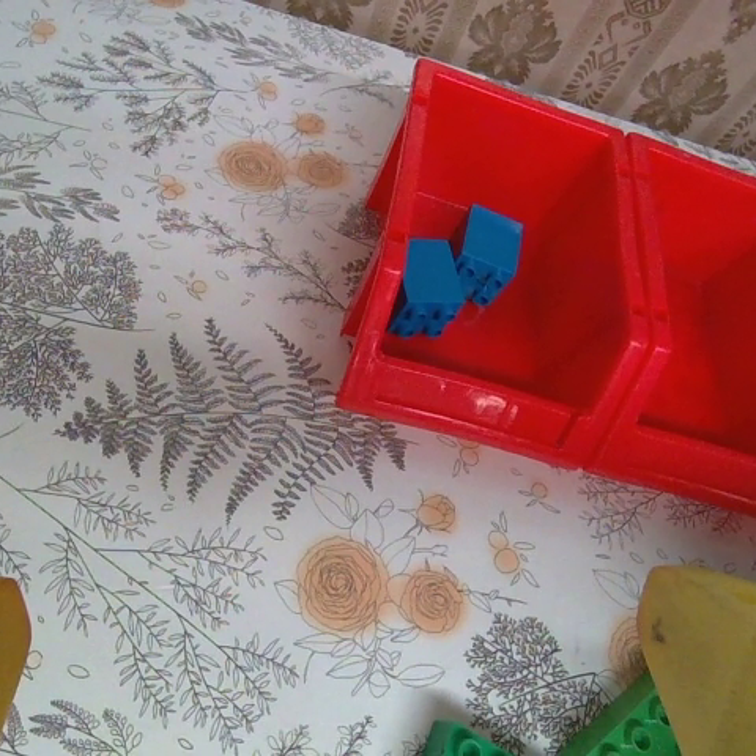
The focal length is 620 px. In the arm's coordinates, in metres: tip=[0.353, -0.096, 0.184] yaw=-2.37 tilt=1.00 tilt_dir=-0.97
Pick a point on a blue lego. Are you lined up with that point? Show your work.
Blue lego: at (429, 303)
Where the gripper would land if lowered vertically: (218, 681)
Offset right in the picture ~ 0.085 m
Offset up in the picture ~ 0.164 m
Picture right, in the arm's axes = (cos(yaw), sin(yaw)) = (cos(-2.37), sin(-2.37)) = (-0.717, -0.697)
Picture up, in the arm's axes = (-sin(yaw), cos(yaw)) = (0.697, -0.717)
Move = offset right * picture right + offset up * picture up = 0.085 * (-0.717, -0.697) + 0.164 * (0.697, -0.717) = (0.053, -0.177) m
Target = tip + move = (0.353, -0.096) + (0.053, -0.177) = (0.406, -0.273) m
Length of the move = sqrt(0.053**2 + (-0.177)**2) = 0.185 m
Lined up (within 0.02 m)? 0.185 >= 0.02, so no
